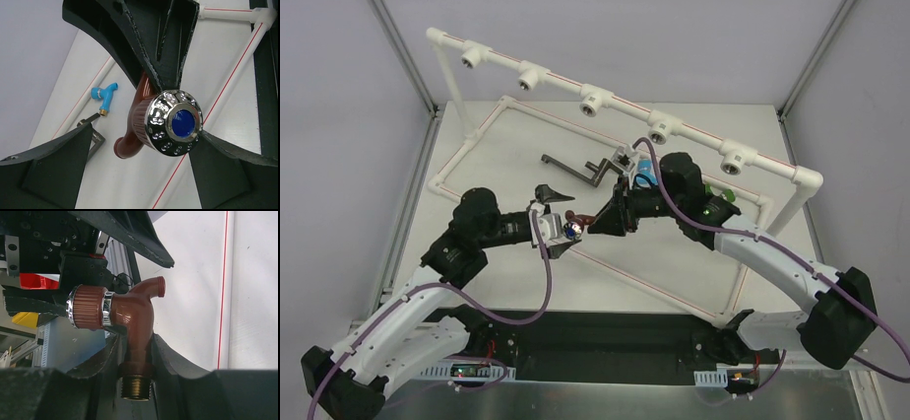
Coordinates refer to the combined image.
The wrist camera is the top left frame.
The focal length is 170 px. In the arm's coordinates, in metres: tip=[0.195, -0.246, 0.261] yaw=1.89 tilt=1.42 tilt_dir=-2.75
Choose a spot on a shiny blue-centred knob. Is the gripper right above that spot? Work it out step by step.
Shiny blue-centred knob: at (175, 122)
Going straight down, the gripper lands at: (138, 126)
Offset right in the picture ~ 0.043 m
Offset up in the picture ~ -0.020 m (as if seen from straight overhead; perspective puts the point's pixel above the landing spot)
Picture right, in the arm's axes = (cos(yaw), sin(yaw)) = (cos(1.89), sin(1.89)) = (-0.314, 0.949)
Picture up, in the arm's axes = (-sin(yaw), cos(yaw)) = (-0.949, -0.314)
Move = offset right * picture right + offset up * picture up = 0.043 * (-0.314, 0.949) + (-0.020) * (-0.949, -0.314) = (0.005, 0.047) m
Target = tip + move = (0.195, -0.246) + (0.005, 0.047) = (0.200, -0.199) m
Distance to move = sqrt(0.005**2 + 0.047**2) = 0.047 m
Lined up (within 0.02 m)? 0.047 >= 0.02, so no
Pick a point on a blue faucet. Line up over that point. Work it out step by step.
Blue faucet: at (104, 96)
Going straight down, the gripper lands at: (138, 126)
Offset right in the picture ~ -0.230 m
Offset up in the picture ~ 0.230 m
Picture right, in the arm's axes = (cos(yaw), sin(yaw)) = (cos(1.89), sin(1.89)) = (-0.314, 0.949)
Picture up, in the arm's axes = (-sin(yaw), cos(yaw)) = (-0.949, -0.314)
Move = offset right * picture right + offset up * picture up = -0.230 * (-0.314, 0.949) + 0.230 * (-0.949, -0.314) = (-0.146, -0.290) m
Target = tip + move = (0.195, -0.246) + (-0.146, -0.290) = (0.049, -0.536) m
Distance to move = sqrt((-0.146)**2 + (-0.290)**2) = 0.325 m
Already lined up (within 0.02 m)? 0.325 >= 0.02, so no
